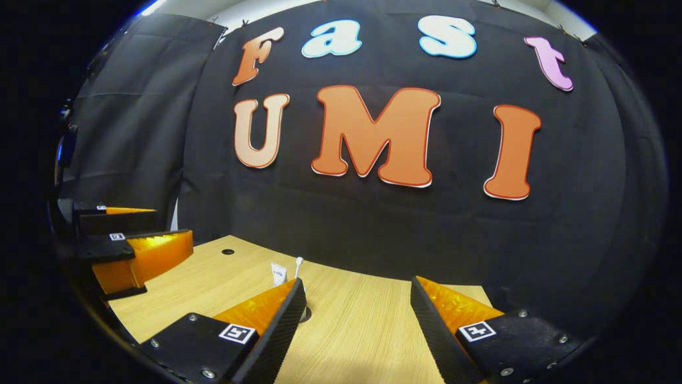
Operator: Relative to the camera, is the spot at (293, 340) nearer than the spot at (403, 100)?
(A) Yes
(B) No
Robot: A
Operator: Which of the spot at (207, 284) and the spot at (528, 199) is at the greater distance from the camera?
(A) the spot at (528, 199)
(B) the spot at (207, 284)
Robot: B
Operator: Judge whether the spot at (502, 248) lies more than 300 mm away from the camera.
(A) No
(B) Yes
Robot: B
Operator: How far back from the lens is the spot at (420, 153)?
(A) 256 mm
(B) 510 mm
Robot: B
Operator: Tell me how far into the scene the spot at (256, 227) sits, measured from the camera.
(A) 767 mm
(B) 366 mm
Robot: A
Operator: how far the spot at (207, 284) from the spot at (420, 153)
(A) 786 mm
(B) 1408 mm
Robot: A
